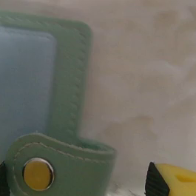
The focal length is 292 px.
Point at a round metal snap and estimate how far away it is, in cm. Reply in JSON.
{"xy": [35, 173], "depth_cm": 9.1}
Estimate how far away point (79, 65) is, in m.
0.102
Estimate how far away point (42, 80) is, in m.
0.101
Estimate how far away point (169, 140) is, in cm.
11.2
